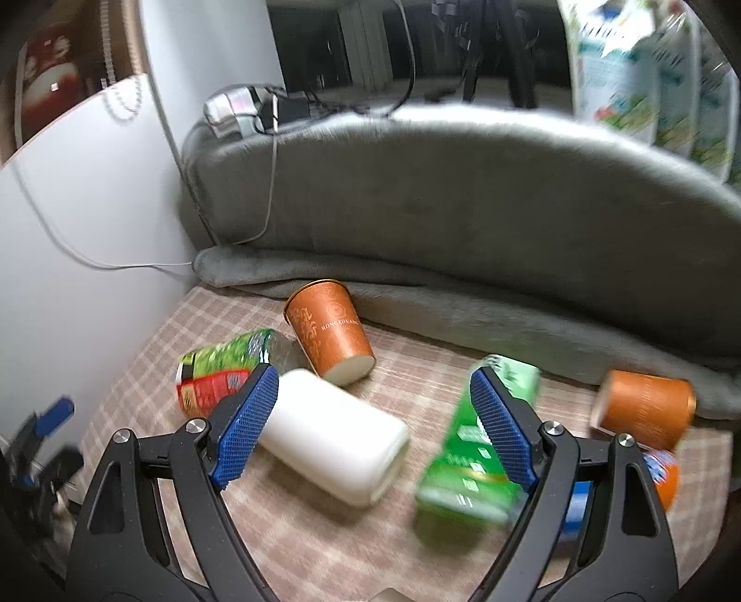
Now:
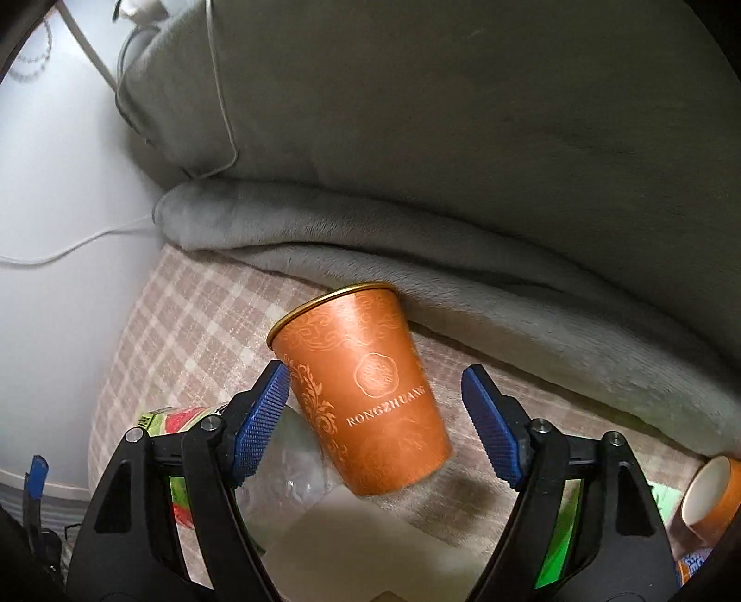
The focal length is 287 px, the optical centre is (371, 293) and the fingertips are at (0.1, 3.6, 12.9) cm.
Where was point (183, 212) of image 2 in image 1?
[220, 261]
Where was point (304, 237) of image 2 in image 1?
[303, 273]
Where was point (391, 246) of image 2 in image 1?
[347, 274]
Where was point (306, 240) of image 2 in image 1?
[303, 276]
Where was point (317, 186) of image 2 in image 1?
[310, 251]
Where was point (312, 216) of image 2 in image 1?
[308, 263]
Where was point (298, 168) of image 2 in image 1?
[301, 240]
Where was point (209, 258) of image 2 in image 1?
[234, 294]
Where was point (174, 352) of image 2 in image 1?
[202, 345]
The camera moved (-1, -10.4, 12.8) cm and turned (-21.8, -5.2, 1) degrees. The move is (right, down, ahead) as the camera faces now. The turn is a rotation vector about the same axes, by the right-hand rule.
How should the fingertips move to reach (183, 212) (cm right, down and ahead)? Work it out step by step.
Match in image 1: (220, 261)
Lens distortion: too large to triangulate
Estimated depth ≈ 22.3 cm
Right of the camera ≈ -18.1 cm
Down from the camera ≈ -7.7 cm
Offset = (right, down, depth) - fingertips = (-18.1, -7.7, 22.3) - (0.1, 3.6, 12.9) = (-18.2, -11.3, 9.4) cm
Is that point where the fingertips would close? no
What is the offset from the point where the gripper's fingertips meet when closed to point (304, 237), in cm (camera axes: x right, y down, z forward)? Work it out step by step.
Match in image 1: (303, 273)
Lens distortion: small
Corrected for the turn = (303, 273) rotated by (21.8, 5.2, -1) degrees = (323, 157)
Disparity in y = 157 - 237 = -80 px
Pixels from centre = 157 - 293 = -136 px
Depth = (focal length * move down - pixels from centre * move ahead) / disparity = (287 * (-10.4) - (-136) * 12.8) / (-80) = (-2984.8 - (-1740.8)) / (-80) = -1244 / (-80) = 15.6 cm
Right of the camera ≈ -3.8 cm
Down from the camera ≈ -3.1 cm
Offset = (right, down, depth) - fingertips = (-3.8, -3.1, 15.6) - (0.1, 3.6, 12.9) = (-3.9, -6.7, 2.7) cm
Is that point where the fingertips would close? no
